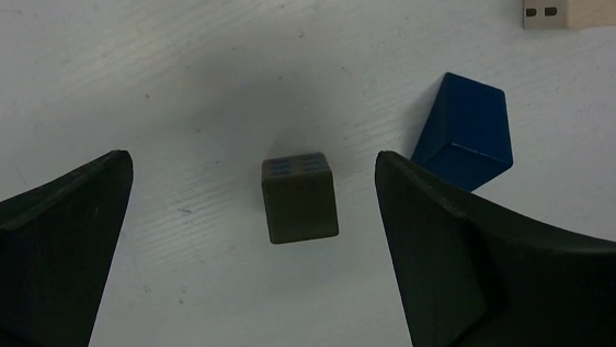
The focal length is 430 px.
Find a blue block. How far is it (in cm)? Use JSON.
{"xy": [465, 130], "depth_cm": 17.9}
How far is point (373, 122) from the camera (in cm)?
20.1
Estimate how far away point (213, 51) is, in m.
0.195
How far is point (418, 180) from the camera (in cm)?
10.9
